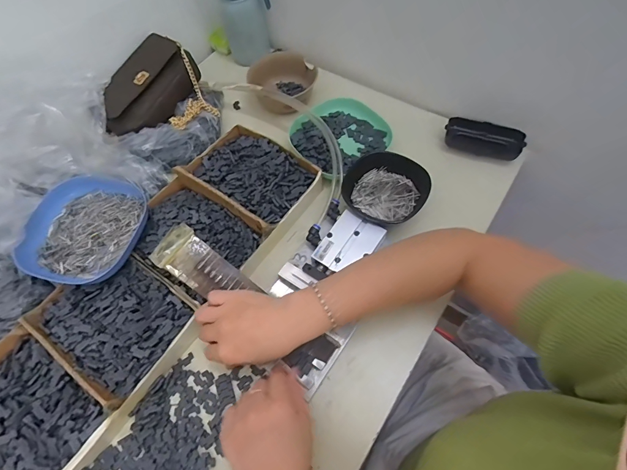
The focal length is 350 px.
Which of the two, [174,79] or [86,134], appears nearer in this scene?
[86,134]

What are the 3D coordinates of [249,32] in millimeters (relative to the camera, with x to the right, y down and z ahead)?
(-114, -361, 627)

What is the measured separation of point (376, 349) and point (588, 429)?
207 mm

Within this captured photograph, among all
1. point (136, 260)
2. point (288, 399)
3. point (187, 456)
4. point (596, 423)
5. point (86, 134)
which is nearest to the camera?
point (596, 423)

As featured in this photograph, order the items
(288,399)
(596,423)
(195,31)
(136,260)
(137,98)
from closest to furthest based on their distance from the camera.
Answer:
1. (596,423)
2. (288,399)
3. (136,260)
4. (137,98)
5. (195,31)

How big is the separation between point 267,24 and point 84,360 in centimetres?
58.0

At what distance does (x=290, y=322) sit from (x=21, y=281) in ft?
1.11

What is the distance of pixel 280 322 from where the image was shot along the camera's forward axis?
351 millimetres

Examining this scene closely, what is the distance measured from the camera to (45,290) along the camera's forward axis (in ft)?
1.41

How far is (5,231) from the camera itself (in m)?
0.42

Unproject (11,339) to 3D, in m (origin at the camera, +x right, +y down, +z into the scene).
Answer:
(-0.348, 0.120, 0.407)

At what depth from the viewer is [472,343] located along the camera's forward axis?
2.109ft

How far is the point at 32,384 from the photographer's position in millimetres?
394

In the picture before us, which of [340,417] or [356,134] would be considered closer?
[340,417]

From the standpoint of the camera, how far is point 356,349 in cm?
41.4

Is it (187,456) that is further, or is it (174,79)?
(174,79)

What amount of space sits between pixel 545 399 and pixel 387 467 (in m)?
0.26

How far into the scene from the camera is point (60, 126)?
1.534ft

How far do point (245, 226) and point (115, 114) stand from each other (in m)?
0.27

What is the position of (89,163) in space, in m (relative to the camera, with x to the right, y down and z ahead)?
(-0.310, -0.099, 0.487)

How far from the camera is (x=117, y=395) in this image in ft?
1.21

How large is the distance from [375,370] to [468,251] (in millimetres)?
172

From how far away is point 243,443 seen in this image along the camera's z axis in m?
0.31
